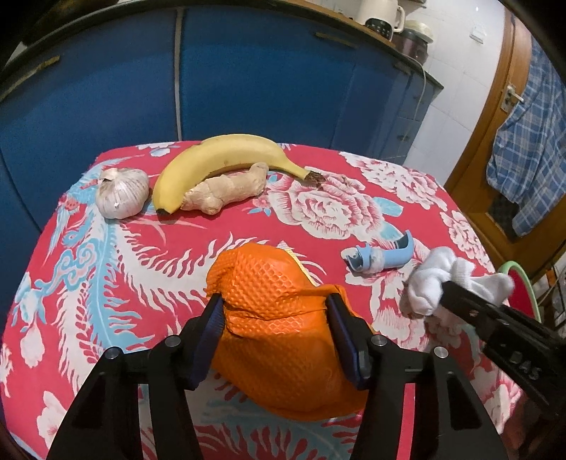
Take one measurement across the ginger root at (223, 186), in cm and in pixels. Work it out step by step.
Actual span ≈ 2.6 cm
Endpoints: (219, 175), (231, 203)
Span in pixels = √((231 − 219)² + (203 − 175)²) = 30 px
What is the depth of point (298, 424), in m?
0.087
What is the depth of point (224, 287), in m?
0.104
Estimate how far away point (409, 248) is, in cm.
16.1
